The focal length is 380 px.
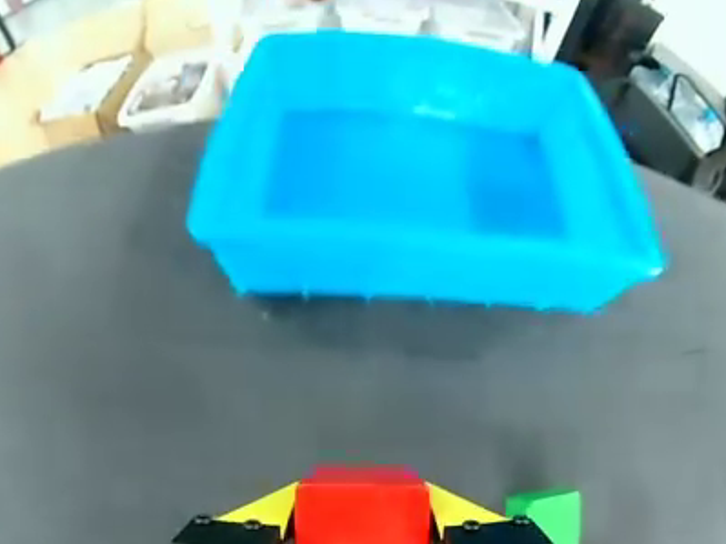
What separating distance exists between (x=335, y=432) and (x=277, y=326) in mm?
64

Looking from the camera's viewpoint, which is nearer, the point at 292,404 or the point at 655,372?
the point at 292,404

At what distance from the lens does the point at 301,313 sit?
0.21 m

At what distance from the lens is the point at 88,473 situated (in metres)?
0.15

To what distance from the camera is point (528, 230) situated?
241 millimetres

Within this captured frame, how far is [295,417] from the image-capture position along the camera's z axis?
18.1 cm

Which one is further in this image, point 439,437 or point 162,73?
point 162,73

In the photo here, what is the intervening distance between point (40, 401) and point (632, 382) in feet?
1.26

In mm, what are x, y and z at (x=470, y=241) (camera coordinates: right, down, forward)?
(43, -13, 150)

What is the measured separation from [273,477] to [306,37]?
0.861ft

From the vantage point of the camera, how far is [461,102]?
26.3cm

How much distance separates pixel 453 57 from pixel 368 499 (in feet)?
0.85

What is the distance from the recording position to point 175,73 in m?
1.24

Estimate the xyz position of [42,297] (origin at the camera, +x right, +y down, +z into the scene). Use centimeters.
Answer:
(-22.2, 0.5, 19.9)

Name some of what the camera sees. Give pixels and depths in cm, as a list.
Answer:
- green cube [546,517]: 13.8 cm
- blue box [423,190]: 24.7 cm
- red cube [363,533]: 7.8 cm

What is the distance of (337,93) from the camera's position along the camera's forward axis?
0.26 metres

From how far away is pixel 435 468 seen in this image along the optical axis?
0.569 ft

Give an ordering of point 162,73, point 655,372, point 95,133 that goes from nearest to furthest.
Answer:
point 655,372 < point 95,133 < point 162,73
